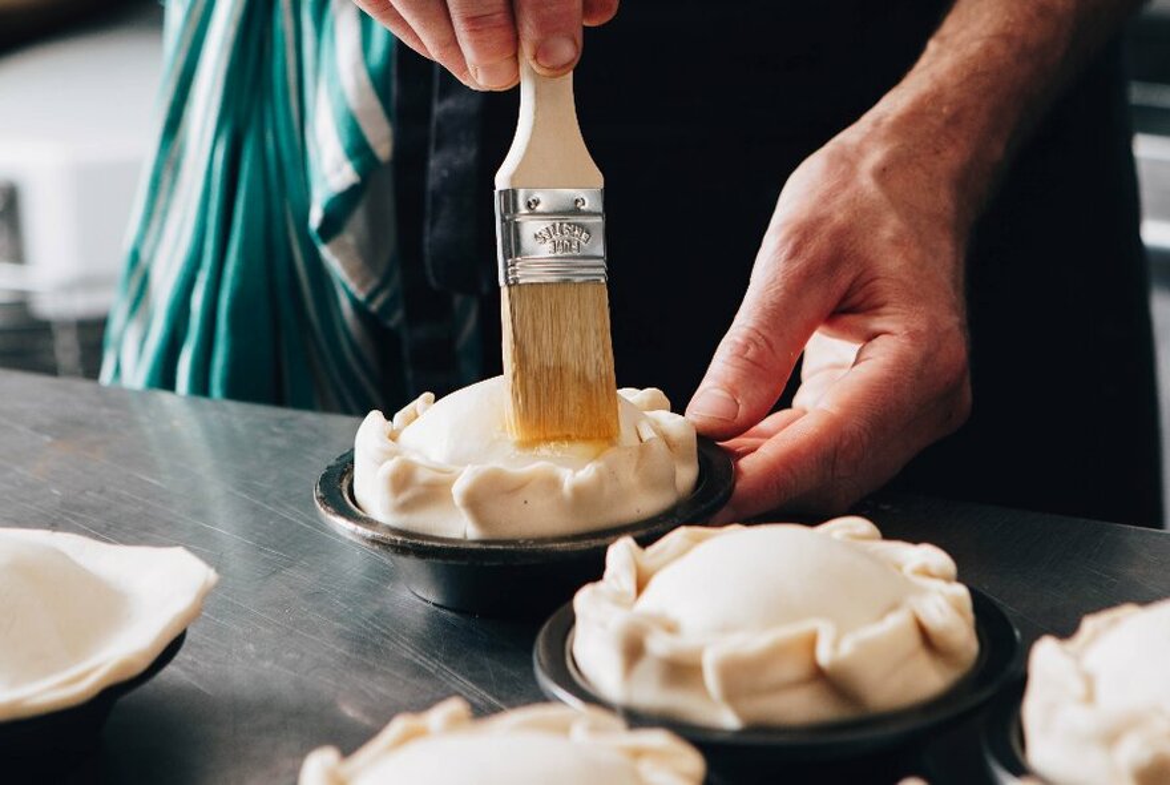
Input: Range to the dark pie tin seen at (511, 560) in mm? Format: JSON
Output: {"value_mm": 689}
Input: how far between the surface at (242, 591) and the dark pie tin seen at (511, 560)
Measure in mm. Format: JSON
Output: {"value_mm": 123}
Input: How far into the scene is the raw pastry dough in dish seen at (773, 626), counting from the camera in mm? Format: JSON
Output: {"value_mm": 596}
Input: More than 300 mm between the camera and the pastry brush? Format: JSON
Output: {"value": true}
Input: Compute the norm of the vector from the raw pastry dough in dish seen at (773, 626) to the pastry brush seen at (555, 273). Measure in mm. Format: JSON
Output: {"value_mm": 192}
